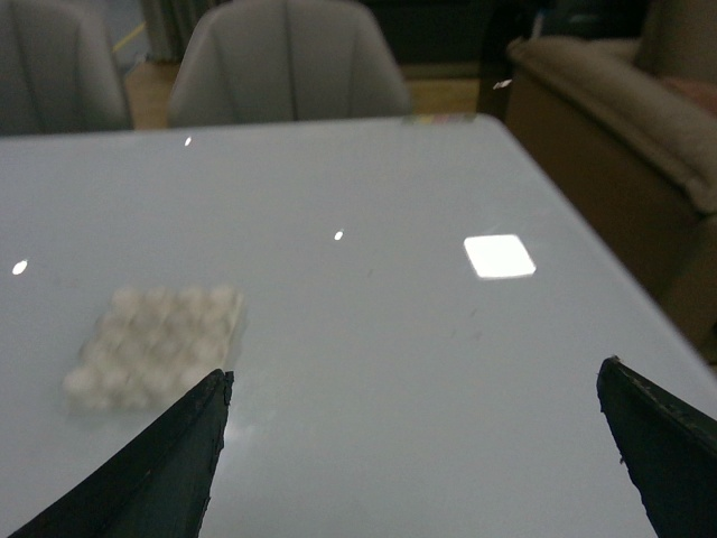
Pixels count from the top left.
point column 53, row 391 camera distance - 37.5 cm.
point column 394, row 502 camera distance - 32.0 cm.
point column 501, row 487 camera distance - 32.8 cm.
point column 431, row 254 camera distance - 52.9 cm.
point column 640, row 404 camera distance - 8.4 cm.
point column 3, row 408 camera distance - 36.4 cm.
